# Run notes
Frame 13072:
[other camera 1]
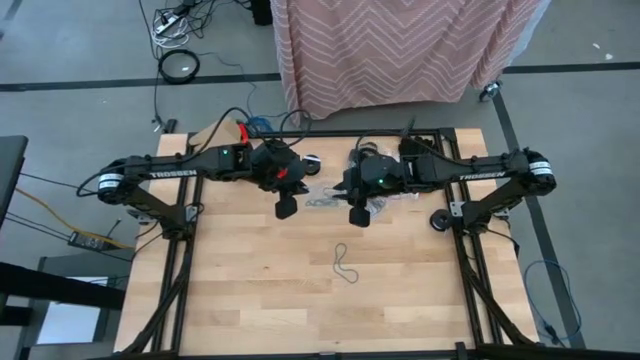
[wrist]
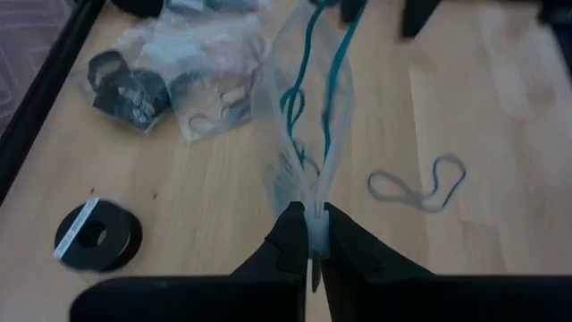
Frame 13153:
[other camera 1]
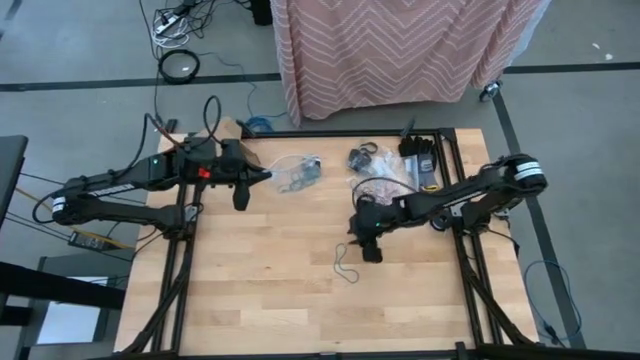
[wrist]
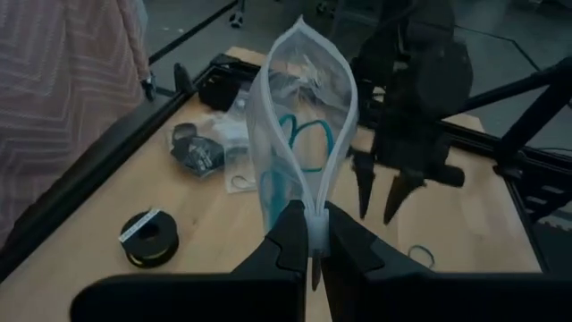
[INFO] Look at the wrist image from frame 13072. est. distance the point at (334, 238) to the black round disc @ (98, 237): 28.7 cm
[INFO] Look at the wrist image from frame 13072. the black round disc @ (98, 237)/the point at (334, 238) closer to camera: the point at (334, 238)
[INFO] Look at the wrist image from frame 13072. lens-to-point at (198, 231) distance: 31.3 cm
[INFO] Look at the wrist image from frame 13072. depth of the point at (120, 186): 32.8 cm
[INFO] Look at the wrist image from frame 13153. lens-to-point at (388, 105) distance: 37.8 cm
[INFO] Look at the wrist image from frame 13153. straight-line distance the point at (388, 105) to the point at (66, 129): 121.4 cm
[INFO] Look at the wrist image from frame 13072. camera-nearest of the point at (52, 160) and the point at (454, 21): the point at (52, 160)
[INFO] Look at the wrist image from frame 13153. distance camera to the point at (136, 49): 132.1 cm
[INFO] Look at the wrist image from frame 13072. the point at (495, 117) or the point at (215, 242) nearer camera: the point at (215, 242)
